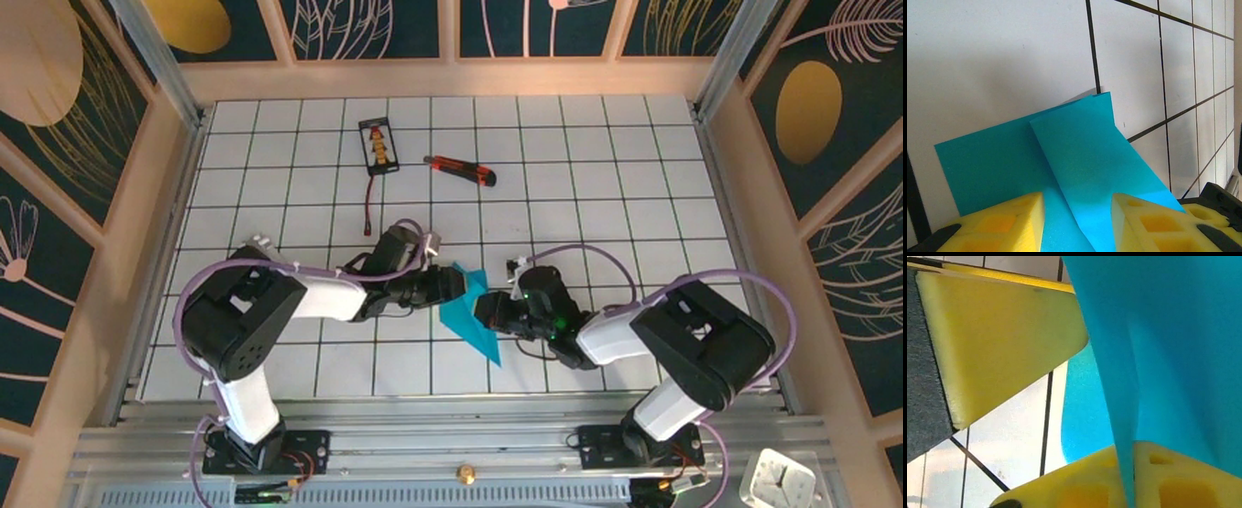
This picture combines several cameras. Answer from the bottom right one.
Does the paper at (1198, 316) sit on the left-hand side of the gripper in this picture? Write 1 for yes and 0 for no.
0
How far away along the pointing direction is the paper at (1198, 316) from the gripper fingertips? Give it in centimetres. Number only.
2.4
